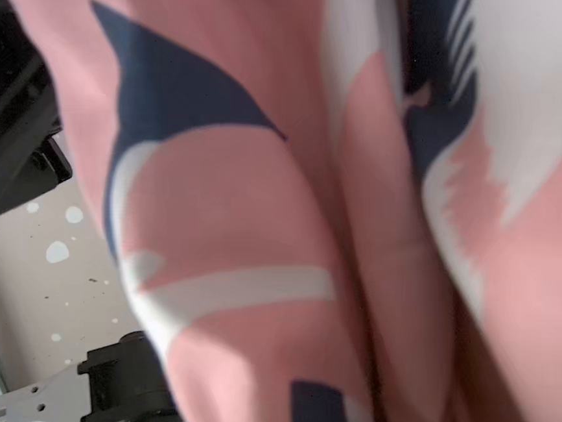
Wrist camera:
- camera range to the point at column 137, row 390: 39.3cm
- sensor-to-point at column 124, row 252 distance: 6.0cm
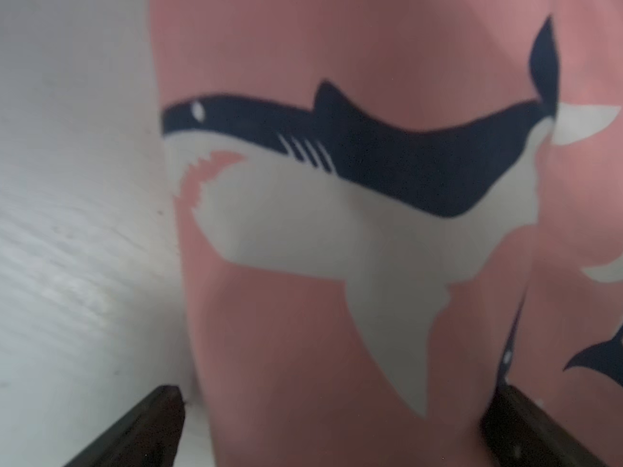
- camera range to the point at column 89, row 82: 9.2cm
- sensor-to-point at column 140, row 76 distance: 9.5cm
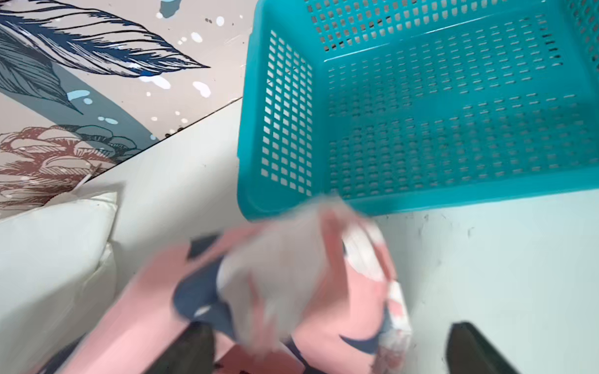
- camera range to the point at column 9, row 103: 44.2cm
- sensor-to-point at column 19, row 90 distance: 43.1cm
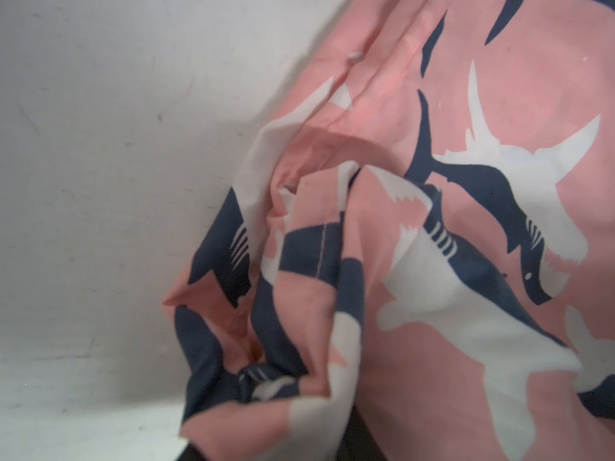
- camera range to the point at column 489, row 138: 13.4cm
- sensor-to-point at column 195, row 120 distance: 9.1cm
